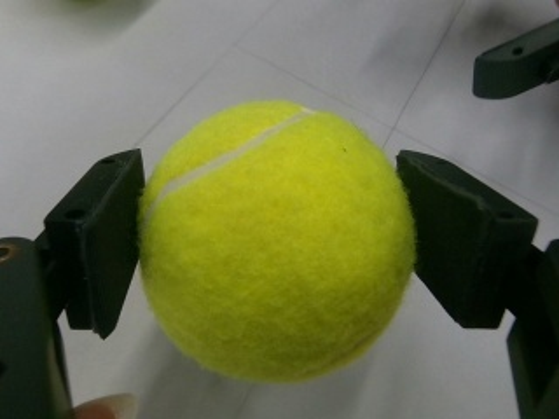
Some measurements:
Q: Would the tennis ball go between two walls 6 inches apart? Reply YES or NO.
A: YES
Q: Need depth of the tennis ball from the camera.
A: Approx. 2.9 inches
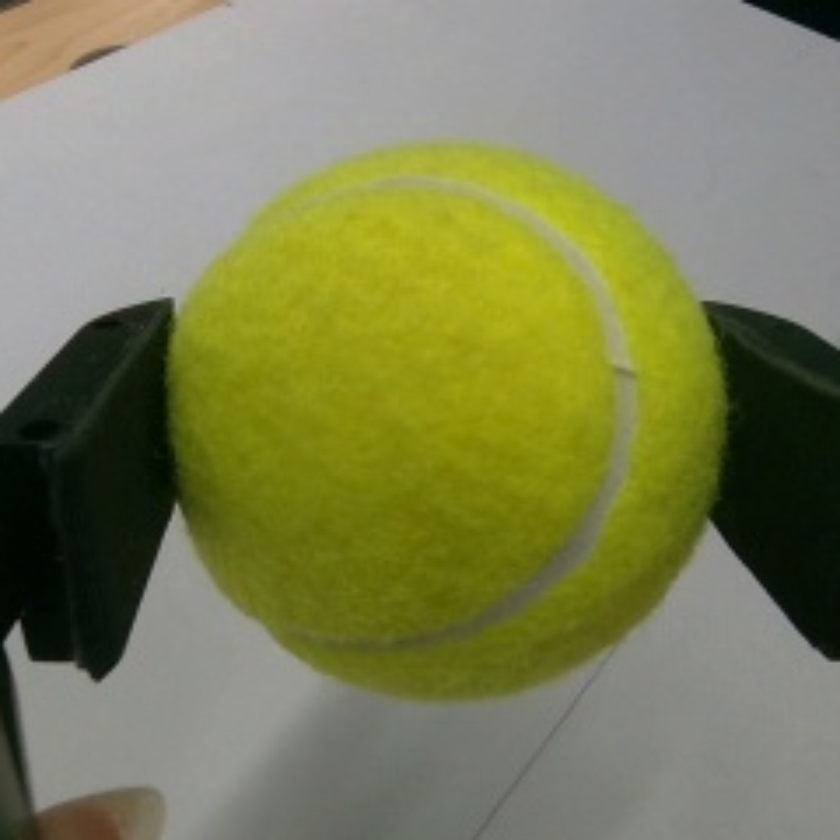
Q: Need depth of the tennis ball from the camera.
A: Approx. 3.1 inches
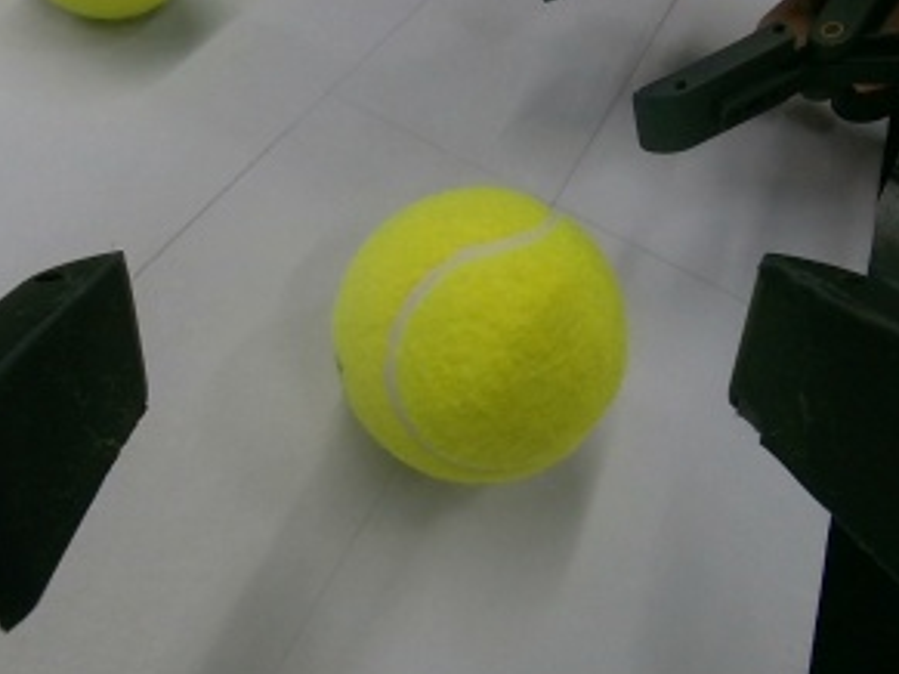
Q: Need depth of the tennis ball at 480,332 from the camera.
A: Approx. 5.0 inches
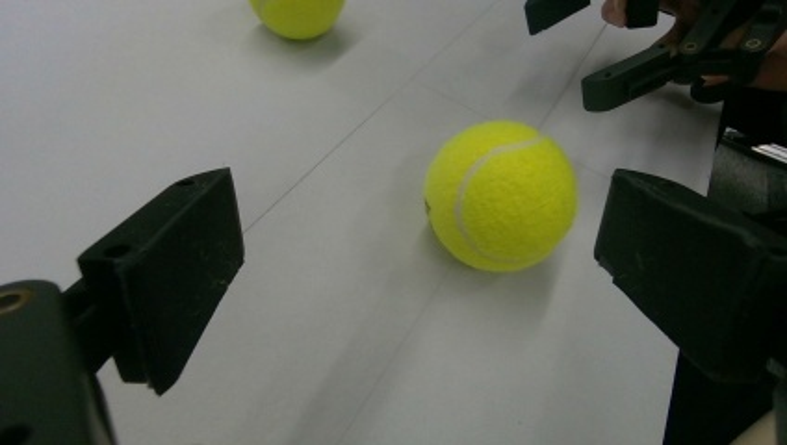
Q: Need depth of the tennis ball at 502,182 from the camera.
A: Approx. 6.1 inches
